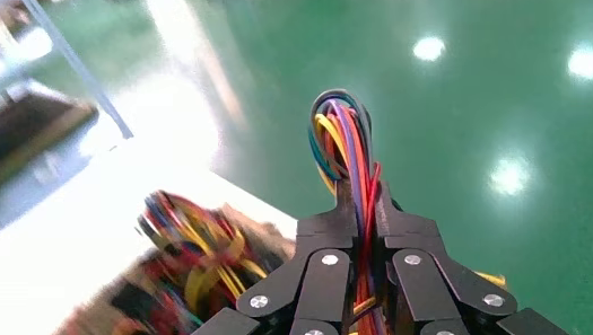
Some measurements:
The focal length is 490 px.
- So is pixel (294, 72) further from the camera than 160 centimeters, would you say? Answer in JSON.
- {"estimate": true}
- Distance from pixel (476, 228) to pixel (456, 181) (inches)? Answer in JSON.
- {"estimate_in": 8.4}
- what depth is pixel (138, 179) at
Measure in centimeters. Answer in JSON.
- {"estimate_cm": 89.0}
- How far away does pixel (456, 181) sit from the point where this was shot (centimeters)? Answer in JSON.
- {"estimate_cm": 160.6}
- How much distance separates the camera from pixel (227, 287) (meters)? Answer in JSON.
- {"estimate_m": 0.302}
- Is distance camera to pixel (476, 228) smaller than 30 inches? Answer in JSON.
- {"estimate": false}
